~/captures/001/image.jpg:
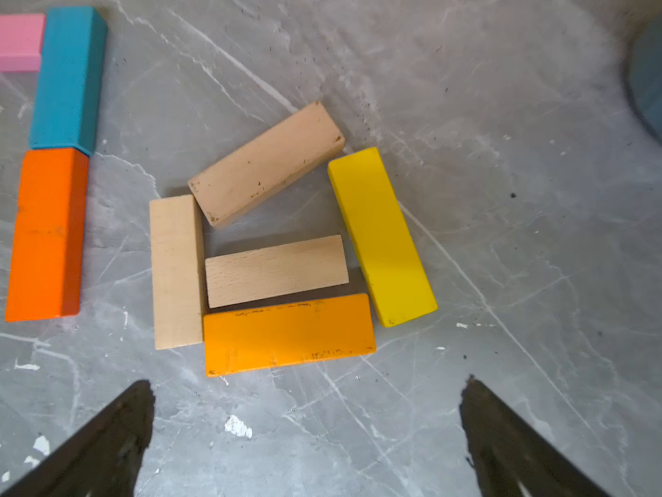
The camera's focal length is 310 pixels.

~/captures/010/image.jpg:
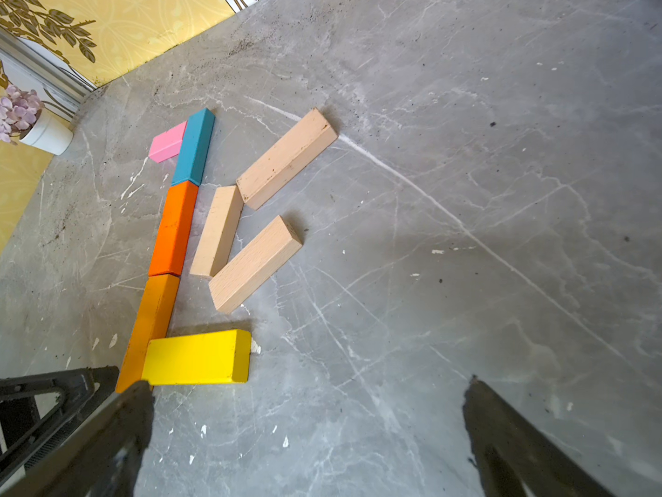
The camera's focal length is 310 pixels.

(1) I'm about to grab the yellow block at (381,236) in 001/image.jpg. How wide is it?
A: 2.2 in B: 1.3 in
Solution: B
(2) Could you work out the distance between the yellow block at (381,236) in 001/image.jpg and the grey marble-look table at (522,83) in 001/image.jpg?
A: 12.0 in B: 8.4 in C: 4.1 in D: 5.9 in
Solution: D
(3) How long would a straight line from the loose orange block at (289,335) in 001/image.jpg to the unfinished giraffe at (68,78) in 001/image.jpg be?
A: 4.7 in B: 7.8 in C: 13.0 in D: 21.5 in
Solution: B
